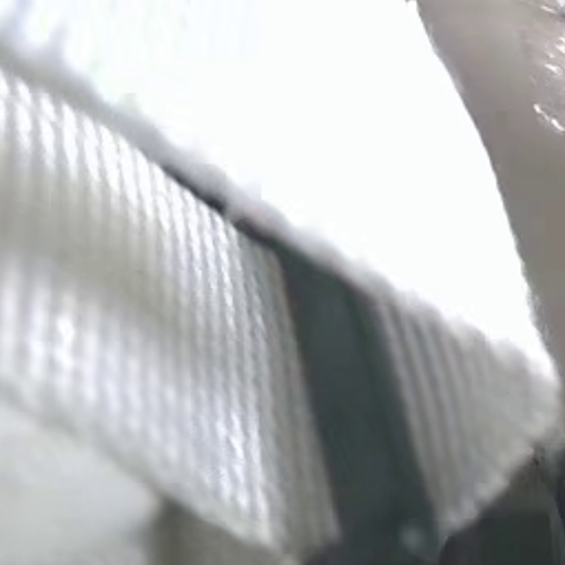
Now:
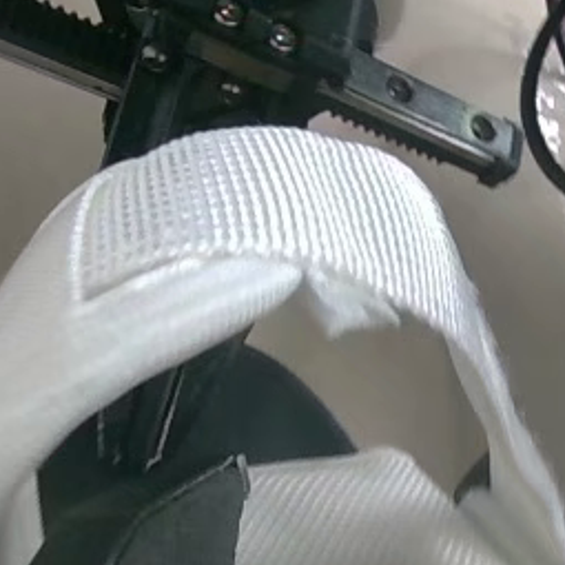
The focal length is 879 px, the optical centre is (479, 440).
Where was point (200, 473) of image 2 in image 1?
on the gripper
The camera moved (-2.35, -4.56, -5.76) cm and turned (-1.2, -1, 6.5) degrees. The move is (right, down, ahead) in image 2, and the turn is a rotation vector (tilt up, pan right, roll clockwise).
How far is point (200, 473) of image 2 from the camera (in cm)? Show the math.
Same point in image 1: it moves with the camera, so can't triangulate
Depth by eye: about 9.1 cm
